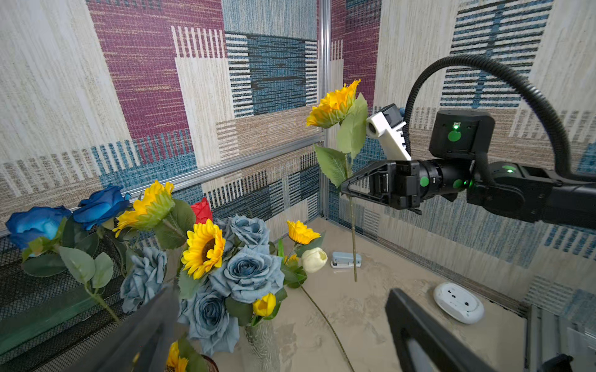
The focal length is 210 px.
Prompt: Moving the small sunflower seen at (205, 242) which way, right or left, would make it more off-centre in the picture?
Response: Left.

Prompt: Would the close sunflower seen at (330, 112) have a bigger row number than the small sunflower seen at (205, 242) in an image array where row 0 is the top?
Response: No.

Prompt: To move the view from the close sunflower seen at (330, 112) over to the small sunflower seen at (205, 242), should the camera pan right or left?
Response: Left.

